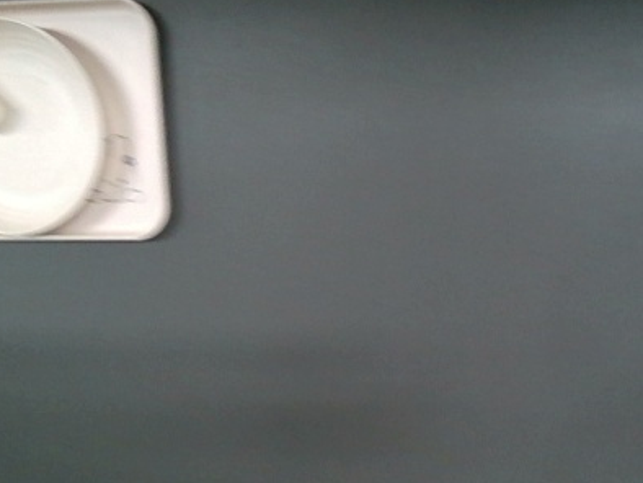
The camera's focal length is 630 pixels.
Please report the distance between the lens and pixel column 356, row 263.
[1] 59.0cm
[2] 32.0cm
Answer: 1
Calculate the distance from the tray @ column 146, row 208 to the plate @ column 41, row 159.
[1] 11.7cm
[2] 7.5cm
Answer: 1
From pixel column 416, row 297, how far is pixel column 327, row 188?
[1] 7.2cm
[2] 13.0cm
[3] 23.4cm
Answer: 2
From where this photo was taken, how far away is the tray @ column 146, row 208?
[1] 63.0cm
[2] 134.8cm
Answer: 1
